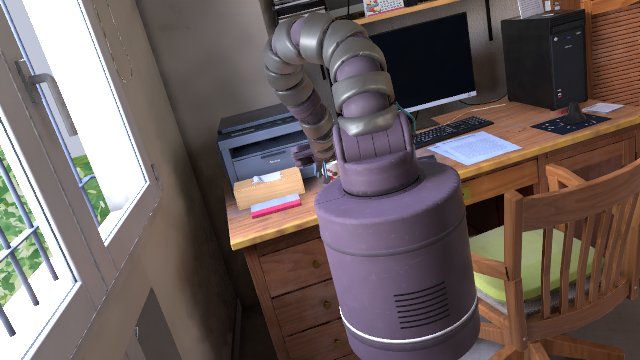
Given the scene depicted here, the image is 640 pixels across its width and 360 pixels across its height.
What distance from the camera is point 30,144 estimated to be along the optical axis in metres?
0.86

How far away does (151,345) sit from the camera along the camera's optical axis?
4.686ft

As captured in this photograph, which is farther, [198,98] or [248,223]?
[198,98]

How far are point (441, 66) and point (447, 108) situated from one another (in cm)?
43.3

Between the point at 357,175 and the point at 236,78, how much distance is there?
1.41 m

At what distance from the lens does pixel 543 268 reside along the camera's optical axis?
1.23 metres

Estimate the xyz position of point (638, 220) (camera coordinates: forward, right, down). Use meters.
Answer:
(1.317, 0.890, 0.113)

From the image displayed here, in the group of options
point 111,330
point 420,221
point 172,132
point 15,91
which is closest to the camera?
point 420,221

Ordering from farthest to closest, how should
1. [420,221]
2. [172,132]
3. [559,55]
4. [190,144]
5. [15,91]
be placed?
[190,144], [172,132], [559,55], [15,91], [420,221]

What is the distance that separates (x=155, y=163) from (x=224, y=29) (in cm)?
71.9

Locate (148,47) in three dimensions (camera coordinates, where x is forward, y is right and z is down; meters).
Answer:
(2.070, -0.753, -0.581)

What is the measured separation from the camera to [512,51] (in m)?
2.16

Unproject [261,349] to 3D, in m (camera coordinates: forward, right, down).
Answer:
(2.212, -0.274, 0.795)

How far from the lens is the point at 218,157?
2.28m

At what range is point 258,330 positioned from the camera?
7.725ft

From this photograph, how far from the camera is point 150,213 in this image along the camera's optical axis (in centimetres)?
142.6

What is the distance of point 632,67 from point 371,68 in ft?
5.67

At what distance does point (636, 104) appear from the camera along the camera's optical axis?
6.930ft

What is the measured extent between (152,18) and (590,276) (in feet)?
6.42

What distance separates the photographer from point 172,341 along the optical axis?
4.702ft

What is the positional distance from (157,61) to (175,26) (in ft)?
0.59

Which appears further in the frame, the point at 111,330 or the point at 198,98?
the point at 198,98

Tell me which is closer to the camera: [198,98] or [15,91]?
[15,91]
